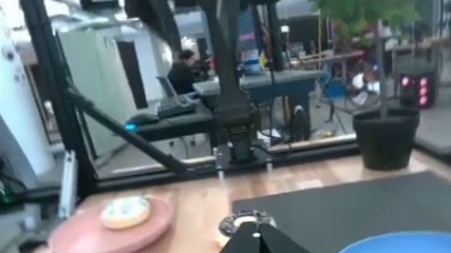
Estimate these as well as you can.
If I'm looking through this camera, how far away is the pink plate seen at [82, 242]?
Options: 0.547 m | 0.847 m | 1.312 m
0.547 m
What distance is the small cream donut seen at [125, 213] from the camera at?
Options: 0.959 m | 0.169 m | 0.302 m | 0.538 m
0.538 m
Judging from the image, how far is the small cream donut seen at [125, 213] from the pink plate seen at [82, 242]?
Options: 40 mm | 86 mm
86 mm
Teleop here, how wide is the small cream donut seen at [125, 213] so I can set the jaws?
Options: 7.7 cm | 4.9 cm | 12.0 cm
7.7 cm
